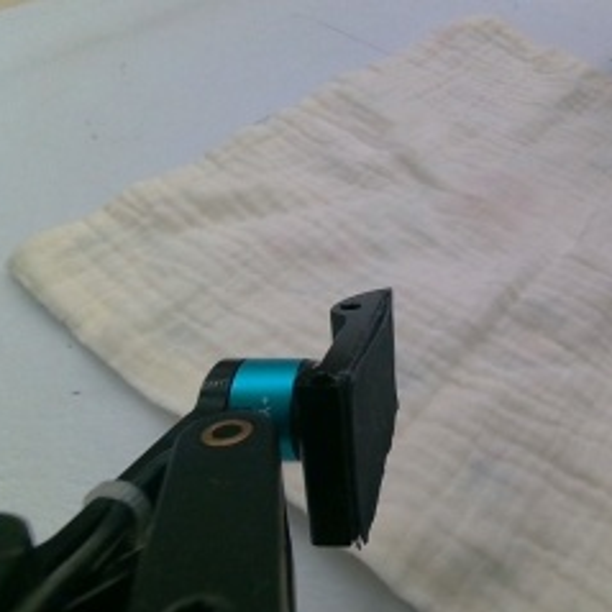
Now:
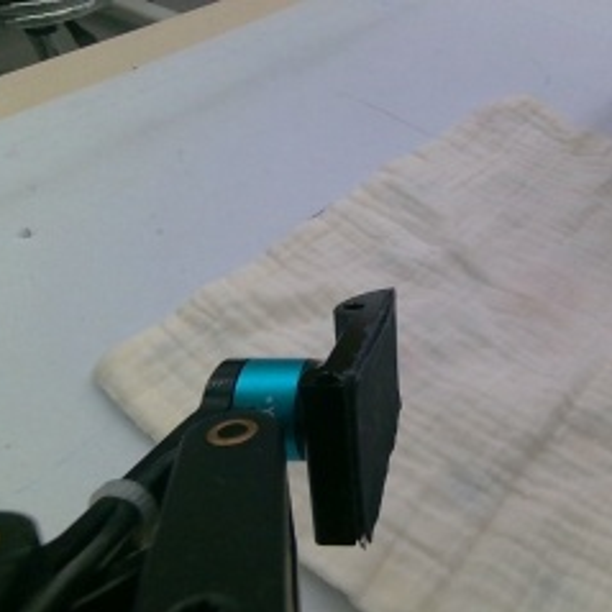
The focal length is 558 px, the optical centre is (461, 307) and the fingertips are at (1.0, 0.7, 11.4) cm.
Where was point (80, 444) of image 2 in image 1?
out of view
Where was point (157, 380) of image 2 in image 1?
[76, 270]
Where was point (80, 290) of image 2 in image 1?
[2, 187]
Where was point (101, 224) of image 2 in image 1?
[31, 127]
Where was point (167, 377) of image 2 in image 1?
[87, 269]
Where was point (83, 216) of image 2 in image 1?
[12, 121]
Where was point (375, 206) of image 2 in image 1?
[323, 114]
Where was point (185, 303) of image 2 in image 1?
[113, 199]
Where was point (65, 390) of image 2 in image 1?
out of view
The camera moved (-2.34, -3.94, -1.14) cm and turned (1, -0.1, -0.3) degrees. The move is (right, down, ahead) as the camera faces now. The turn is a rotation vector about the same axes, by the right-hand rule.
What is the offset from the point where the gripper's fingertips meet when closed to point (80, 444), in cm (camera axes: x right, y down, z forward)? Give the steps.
In image 1: out of view, so can't triangulate
Depth ≈ 19.8 cm
Right of the camera ≈ -13.7 cm
Down from the camera ≈ 4.9 cm
From the fingertips = (right, down, depth) − fingertips = (-13.7, 4.9, 19.8) − (1.0, 0.7, 11.4) = (-14.7, 4.2, 8.4) cm
Would closing now pinch that exact spot? no
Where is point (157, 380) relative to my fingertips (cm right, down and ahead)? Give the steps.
In image 1: (76, 270)
Lens distortion: small
With the camera's turn undone = (76, 270) rotated by (-1, 0.1, 0.3) degrees = (78, 278)
Shift in y = 278 − 380 = -102 px
Pixels from centre = 278 − 307 = -29 px
Depth = (focal length × move down − pixels from centre × move ahead) ÷ shift = (558 × (-3.94) − (-29) × (-1.14)) ÷ (-102) = (-2198.52 − 33.06) ÷ (-102) = -2231.58 ÷ (-102) = 21.9 cm
Right of the camera = (x − centre x) × depth ÷ focal length = (157 − 461) × 21.9 ÷ 558 = -11.9 cm
Down from the camera = (y − centre y) × depth ÷ focal length = (380 − 307) × 21.9 ÷ 558 = 2.9 cm
From the fingertips = (right, down, depth) − fingertips = (-11.9, 2.9, 21.9) − (1.0, 0.7, 11.4) = (-12.9, 2.2, 10.5) cm
Would closing now pinch that exact spot? no
